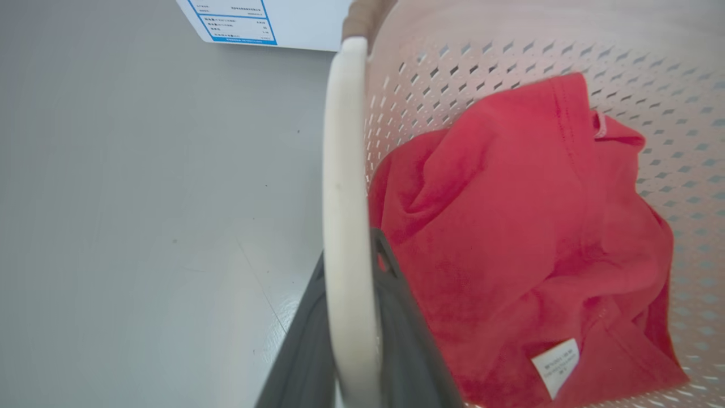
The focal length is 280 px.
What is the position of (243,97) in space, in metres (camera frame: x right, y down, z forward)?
(-0.114, -0.114, 0.264)

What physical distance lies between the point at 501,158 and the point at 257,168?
0.201 metres

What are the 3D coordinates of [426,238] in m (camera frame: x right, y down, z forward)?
(0.038, 0.013, 0.165)

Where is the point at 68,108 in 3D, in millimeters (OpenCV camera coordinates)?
(-288, -106, 257)

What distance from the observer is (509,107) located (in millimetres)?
183

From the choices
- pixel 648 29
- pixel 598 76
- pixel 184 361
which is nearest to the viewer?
pixel 648 29

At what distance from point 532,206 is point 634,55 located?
119 millimetres

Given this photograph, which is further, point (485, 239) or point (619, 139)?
point (619, 139)

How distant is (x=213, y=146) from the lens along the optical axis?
0.257m

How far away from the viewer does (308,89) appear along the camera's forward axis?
26.4cm

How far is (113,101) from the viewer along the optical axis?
0.846 feet

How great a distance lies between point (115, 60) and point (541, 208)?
15.54 inches

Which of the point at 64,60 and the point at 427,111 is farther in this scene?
the point at 64,60

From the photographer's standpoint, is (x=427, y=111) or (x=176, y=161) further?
(x=176, y=161)

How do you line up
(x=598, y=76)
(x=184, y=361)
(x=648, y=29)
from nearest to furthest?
(x=648, y=29) → (x=598, y=76) → (x=184, y=361)

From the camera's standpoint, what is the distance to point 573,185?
170 mm

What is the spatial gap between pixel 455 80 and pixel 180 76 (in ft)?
0.838

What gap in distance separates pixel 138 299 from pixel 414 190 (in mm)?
251

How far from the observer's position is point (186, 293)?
238mm

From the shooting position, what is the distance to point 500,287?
0.489ft

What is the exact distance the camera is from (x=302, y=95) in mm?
264

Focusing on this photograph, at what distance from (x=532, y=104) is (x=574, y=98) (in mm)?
27

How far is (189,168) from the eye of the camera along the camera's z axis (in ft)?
0.832
